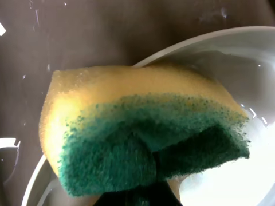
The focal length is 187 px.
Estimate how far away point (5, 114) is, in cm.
7.4
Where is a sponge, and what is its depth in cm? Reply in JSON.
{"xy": [145, 137], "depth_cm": 6.4}
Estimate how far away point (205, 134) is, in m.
0.066
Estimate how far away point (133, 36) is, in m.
0.074
